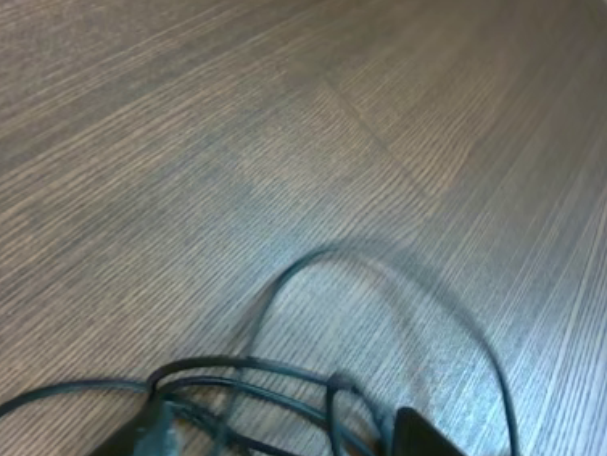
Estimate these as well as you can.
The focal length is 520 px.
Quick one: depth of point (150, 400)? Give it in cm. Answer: 19.3 cm.
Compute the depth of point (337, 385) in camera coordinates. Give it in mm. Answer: 235 mm.
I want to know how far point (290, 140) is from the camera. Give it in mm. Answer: 284 mm.
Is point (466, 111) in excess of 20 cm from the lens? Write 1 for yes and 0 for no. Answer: 1
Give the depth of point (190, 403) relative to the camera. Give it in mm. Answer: 200 mm.
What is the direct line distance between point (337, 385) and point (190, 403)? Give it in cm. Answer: 6.9 cm.
